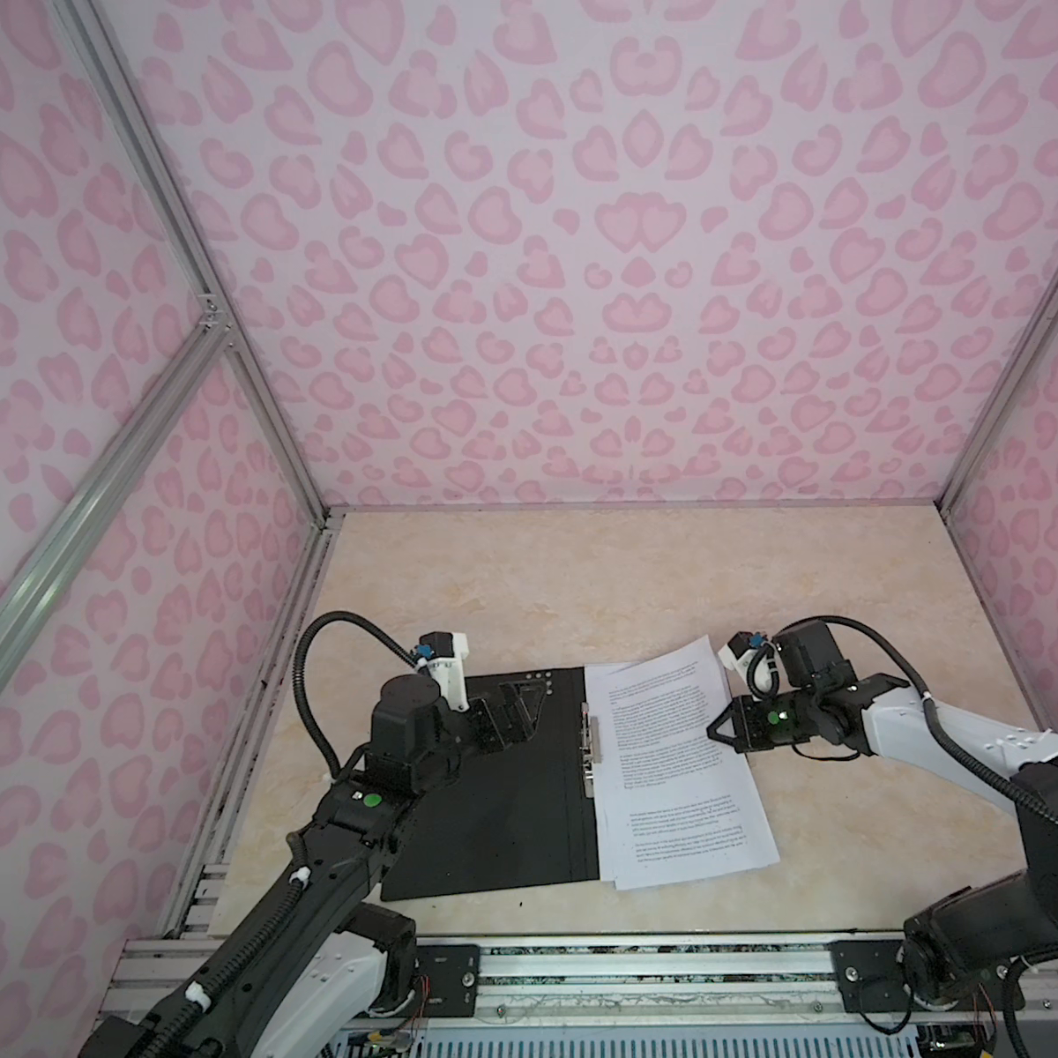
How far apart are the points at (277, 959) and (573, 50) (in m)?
0.94
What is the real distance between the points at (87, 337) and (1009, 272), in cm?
118.0
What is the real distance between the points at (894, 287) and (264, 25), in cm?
85.1
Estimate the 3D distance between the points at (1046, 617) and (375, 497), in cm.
116.5
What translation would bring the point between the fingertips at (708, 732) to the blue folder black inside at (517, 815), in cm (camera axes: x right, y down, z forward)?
-25.6, 10.7, -1.0
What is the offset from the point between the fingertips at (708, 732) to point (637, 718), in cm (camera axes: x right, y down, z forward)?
-9.1, -0.3, 6.7
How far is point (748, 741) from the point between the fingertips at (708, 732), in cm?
11.3
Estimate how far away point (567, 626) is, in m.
1.06
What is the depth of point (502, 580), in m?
1.13
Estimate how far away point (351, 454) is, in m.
1.18
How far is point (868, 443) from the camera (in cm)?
117.3
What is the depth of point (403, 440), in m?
1.15
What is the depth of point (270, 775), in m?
0.92
